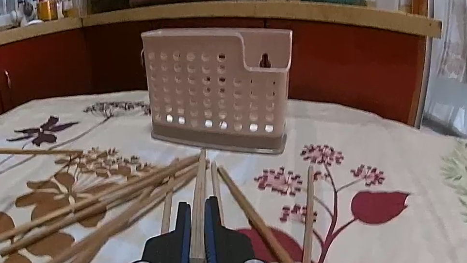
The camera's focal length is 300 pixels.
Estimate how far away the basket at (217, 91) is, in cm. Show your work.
True span ≈ 15.1 cm
Opposite edges: (212, 149), (217, 28)
Span in pixels = √((217 − 212)² + (149 − 28)²) = 121 px
Depth = focal length × true span / span in pixels = 300 × 15.1 / 121 = 37.4 cm
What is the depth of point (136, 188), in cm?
30.1
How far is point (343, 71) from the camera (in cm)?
59.3
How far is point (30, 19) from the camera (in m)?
1.23
